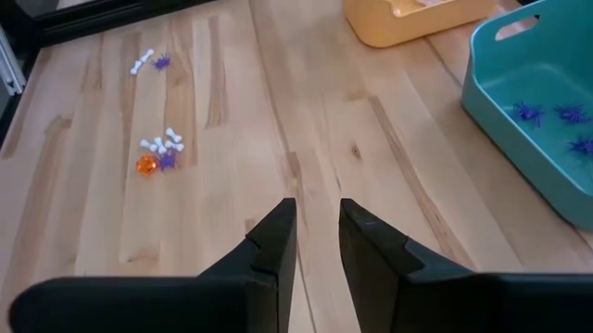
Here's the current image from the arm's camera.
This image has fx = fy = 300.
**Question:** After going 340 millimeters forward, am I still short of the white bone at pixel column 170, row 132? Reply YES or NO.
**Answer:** NO

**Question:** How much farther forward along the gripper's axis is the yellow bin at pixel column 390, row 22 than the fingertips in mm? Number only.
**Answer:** 281

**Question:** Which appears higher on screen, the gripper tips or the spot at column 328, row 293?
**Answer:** the gripper tips

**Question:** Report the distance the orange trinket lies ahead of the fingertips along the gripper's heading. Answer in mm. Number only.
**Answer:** 227

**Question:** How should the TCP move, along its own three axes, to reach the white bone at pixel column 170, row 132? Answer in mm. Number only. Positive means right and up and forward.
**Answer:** -164, -38, 264

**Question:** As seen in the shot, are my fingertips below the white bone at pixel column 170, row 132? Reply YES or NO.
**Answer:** YES

